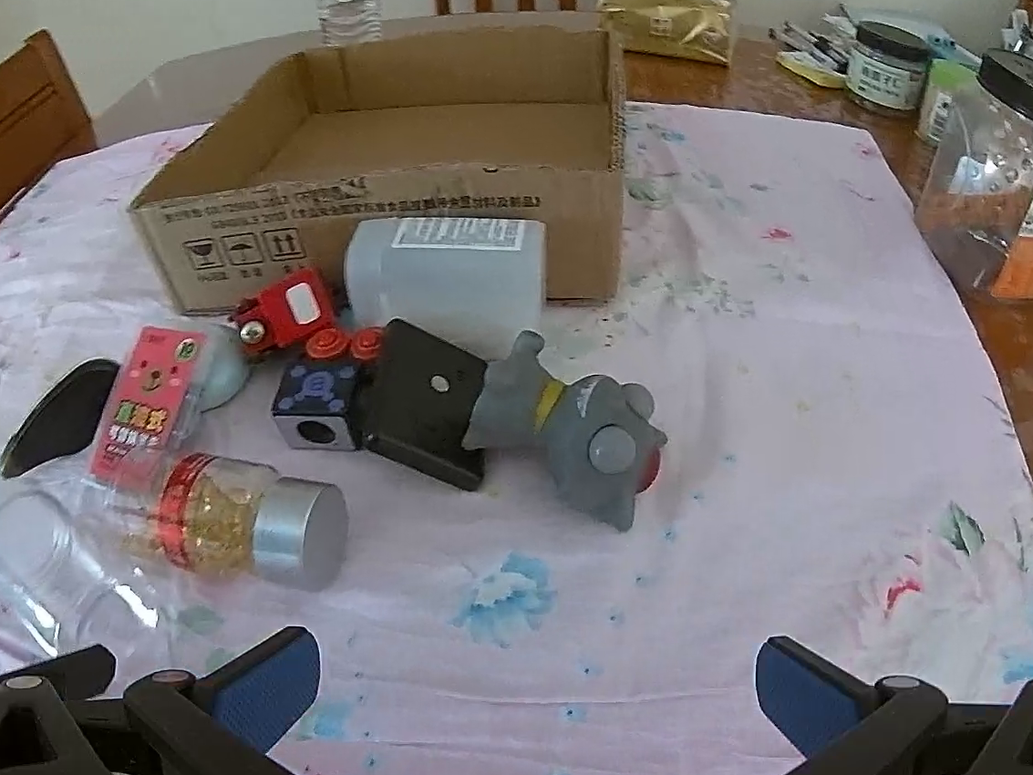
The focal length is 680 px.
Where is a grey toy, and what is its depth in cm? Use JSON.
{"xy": [595, 433], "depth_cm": 23.8}
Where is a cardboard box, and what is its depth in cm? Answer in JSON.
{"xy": [479, 120], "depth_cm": 44.3}
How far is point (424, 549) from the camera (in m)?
0.256
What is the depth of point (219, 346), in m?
0.281
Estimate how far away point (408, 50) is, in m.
0.430
